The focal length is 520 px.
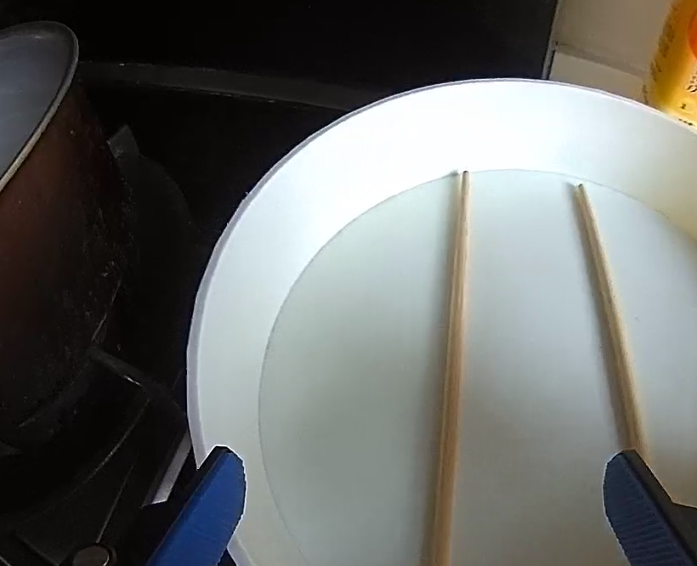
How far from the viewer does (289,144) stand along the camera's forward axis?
34.6cm

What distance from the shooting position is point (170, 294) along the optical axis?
0.789ft

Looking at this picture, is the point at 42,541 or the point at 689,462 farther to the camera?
the point at 42,541

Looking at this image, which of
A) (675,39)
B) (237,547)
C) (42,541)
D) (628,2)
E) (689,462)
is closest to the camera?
(237,547)

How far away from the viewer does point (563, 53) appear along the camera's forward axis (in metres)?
0.34

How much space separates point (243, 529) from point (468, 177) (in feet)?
0.70

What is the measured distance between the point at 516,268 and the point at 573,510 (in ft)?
0.39

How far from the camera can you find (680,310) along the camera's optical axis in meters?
0.22

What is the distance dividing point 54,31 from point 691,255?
34.1 centimetres

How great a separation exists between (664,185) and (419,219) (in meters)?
0.14

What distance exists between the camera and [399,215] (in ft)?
0.88

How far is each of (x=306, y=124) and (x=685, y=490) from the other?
0.32m

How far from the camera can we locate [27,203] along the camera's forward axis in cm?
14.5

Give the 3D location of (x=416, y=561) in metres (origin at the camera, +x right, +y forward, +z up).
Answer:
(0.023, 0.175, -0.104)

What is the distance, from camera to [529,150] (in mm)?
272

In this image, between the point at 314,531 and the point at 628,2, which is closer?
the point at 314,531

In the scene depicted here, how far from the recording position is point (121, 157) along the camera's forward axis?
0.952 feet

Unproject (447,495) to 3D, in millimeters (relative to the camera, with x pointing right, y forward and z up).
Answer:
(37, 188, -83)

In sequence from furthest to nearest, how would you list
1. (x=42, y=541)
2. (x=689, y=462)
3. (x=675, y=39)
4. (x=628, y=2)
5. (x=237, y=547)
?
(x=628, y=2)
(x=675, y=39)
(x=42, y=541)
(x=689, y=462)
(x=237, y=547)

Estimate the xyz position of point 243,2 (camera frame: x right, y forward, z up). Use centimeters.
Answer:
(-8.1, 33.3, 20.0)

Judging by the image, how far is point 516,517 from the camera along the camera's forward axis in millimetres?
180

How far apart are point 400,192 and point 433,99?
2.18 inches

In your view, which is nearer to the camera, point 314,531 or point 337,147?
point 314,531
